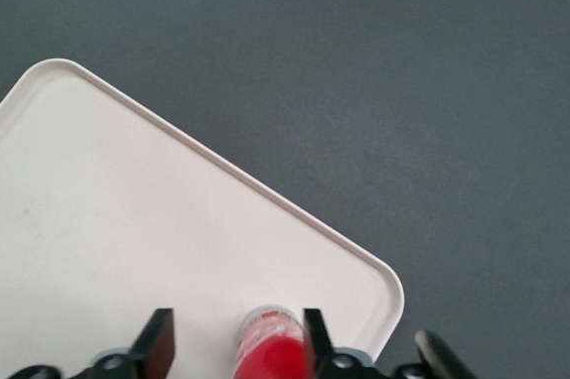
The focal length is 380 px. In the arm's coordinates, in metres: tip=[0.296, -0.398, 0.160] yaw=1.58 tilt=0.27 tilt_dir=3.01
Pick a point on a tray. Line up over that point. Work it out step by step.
Tray: pixel (114, 244)
Where the gripper would land: (239, 288)
Gap right in the image ≈ -0.099 m
Gap up in the image ≈ 0.036 m
Image right, in the arm's axes = (cos(yaw), sin(yaw)) = (cos(1.58), sin(1.58)) = (-0.009, 1.000)
Image up, in the arm's axes = (-sin(yaw), cos(yaw)) = (-1.000, -0.009)
Move = gap right × image right + gap up × image up = -0.099 × (-0.009, 1.000) + 0.036 × (-1.000, -0.009) = (-0.035, -0.099) m
New position = tip + move = (0.296, -0.398) + (-0.035, -0.099) = (0.261, -0.497) m
Length of the move = √((-0.035)² + (-0.099)²) = 0.105 m
Already lined up (within 0.02 m)? 0.105 ≥ 0.02, so no
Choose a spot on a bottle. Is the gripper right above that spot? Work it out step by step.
Bottle: pixel (271, 365)
Where the gripper would land: (239, 288)
Gap right in the image ≈ 0.017 m
Gap up in the image ≈ -0.024 m
Image right, in the arm's axes = (cos(yaw), sin(yaw)) = (cos(1.58), sin(1.58)) = (-0.009, 1.000)
Image up, in the arm's axes = (-sin(yaw), cos(yaw)) = (-1.000, -0.009)
Move = gap right × image right + gap up × image up = 0.017 × (-0.009, 1.000) + (-0.024) × (-1.000, -0.009) = (0.024, 0.017) m
New position = tip + move = (0.296, -0.398) + (0.024, 0.017) = (0.320, -0.381) m
Length of the move = √(0.024² + 0.017²) = 0.029 m
Lined up (within 0.02 m)? 0.029 ≥ 0.02, so no
